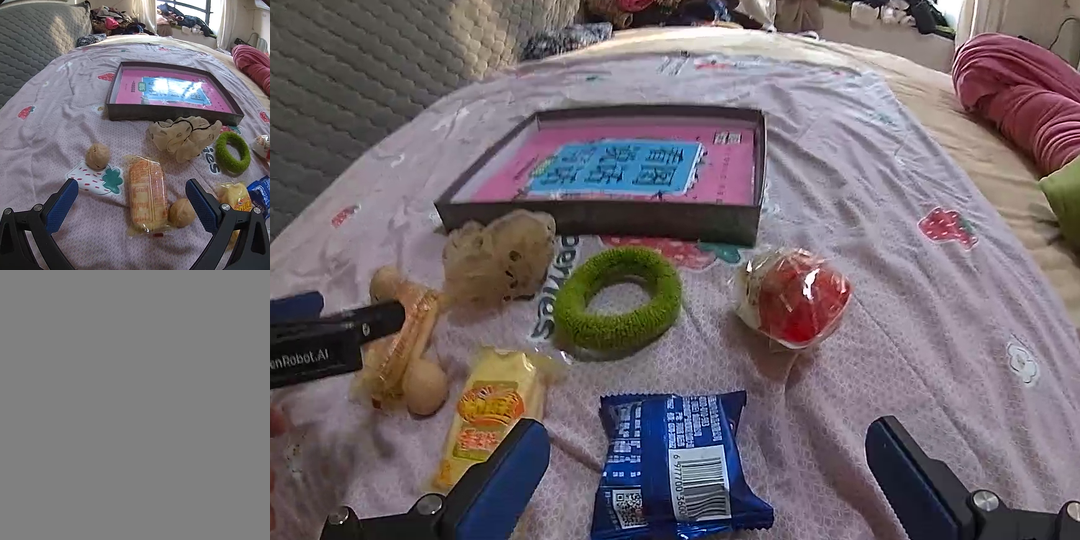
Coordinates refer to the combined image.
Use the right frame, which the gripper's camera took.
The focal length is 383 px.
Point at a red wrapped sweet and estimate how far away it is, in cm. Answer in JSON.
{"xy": [795, 300], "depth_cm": 17.6}
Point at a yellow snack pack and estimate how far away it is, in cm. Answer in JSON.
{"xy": [492, 410], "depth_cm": 14.5}
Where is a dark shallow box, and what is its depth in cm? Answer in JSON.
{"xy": [601, 218], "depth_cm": 28.2}
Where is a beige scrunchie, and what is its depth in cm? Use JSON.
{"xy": [499, 256], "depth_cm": 20.5}
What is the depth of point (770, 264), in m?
0.190
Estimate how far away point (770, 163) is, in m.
0.374
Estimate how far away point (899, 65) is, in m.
1.031
